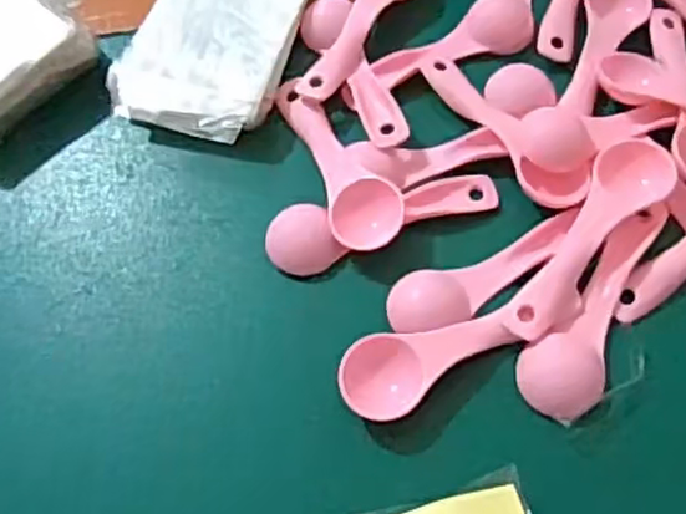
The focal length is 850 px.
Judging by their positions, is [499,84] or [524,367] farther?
[499,84]

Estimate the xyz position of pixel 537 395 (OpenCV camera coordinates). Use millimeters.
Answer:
(83, 57, 371)

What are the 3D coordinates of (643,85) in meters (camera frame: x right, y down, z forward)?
(0.154, -0.088, 0.421)

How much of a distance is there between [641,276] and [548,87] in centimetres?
11.4

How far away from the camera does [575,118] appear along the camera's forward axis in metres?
0.412

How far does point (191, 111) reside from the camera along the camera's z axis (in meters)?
0.435

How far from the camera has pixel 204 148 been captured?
0.448 metres

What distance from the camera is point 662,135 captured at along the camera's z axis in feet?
1.341

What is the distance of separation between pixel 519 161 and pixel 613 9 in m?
0.114

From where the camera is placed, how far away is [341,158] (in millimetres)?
422

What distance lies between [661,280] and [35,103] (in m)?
0.327

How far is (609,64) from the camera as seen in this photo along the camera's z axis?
1.403 ft

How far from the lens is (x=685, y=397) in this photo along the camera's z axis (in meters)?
0.369

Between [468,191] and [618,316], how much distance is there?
0.299ft

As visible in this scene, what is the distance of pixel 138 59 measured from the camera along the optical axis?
45.1 centimetres

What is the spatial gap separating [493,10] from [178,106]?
18.1 cm

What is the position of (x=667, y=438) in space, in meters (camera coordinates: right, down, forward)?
(0.136, 0.074, 0.365)

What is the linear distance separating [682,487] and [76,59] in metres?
0.357

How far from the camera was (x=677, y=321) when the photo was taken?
0.380m
